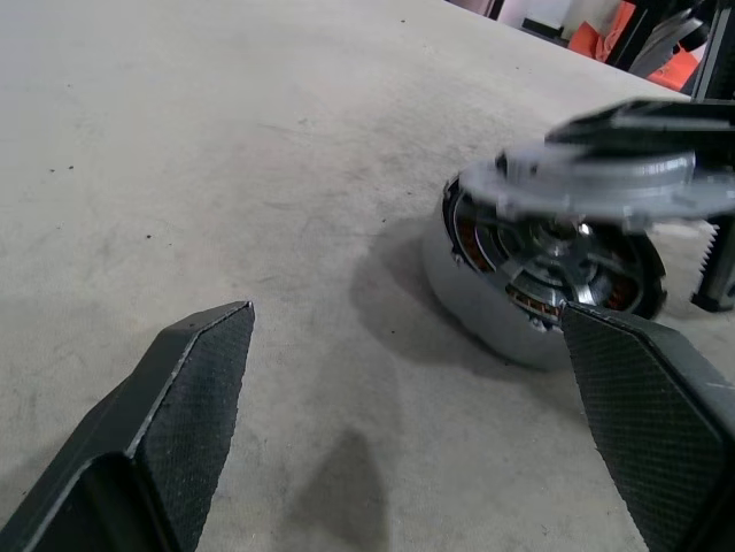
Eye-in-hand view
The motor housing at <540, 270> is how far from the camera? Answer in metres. 0.156 metres
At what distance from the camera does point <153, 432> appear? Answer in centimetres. 6.0 centimetres
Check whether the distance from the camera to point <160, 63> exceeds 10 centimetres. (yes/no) yes
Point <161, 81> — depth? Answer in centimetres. 25.3 centimetres
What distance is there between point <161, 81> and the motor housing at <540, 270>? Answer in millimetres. 231 millimetres
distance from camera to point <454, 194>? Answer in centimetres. 17.5 centimetres
